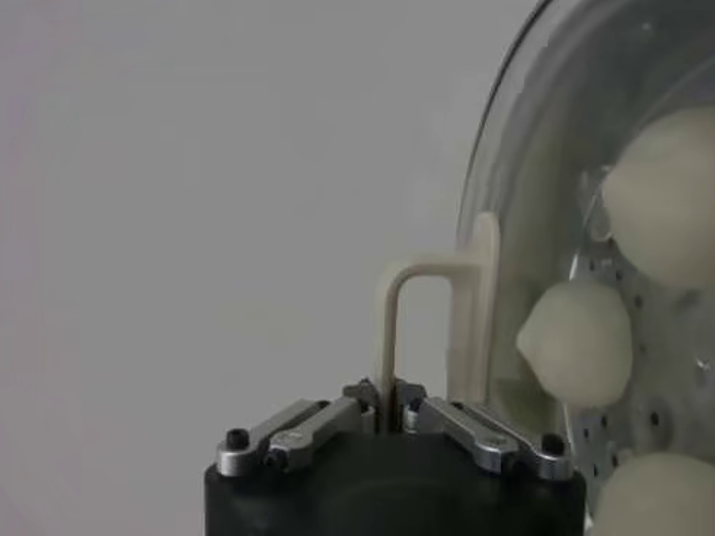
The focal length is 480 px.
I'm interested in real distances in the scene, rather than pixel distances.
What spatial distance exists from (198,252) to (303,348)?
13.6 cm

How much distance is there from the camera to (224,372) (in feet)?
1.54

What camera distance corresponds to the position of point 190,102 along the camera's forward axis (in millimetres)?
425

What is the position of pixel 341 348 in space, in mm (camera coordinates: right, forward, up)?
(-16, 482, -81)

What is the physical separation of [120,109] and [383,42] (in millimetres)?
242

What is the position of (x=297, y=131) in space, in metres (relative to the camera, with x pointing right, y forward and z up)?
(-0.054, 0.433, 0.123)

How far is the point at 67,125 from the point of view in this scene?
1.398ft

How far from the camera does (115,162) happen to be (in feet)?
1.42

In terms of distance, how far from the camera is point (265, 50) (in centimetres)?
42.0

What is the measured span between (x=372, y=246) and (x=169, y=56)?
24.6 cm

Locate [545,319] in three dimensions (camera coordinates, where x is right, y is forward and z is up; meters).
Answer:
(0.113, 0.287, -0.031)

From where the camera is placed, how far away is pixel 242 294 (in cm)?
45.5

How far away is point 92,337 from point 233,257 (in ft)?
0.52

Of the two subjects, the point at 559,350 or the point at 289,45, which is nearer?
the point at 559,350

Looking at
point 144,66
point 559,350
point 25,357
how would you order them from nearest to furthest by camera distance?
1. point 559,350
2. point 144,66
3. point 25,357

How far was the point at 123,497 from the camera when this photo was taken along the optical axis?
489 millimetres

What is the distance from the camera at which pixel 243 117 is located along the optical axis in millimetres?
429

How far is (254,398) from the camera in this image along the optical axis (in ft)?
1.57

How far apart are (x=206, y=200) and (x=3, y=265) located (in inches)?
7.84

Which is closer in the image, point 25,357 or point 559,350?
point 559,350

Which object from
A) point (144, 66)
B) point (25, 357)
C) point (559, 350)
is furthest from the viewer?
point (25, 357)

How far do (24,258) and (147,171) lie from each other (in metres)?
0.14
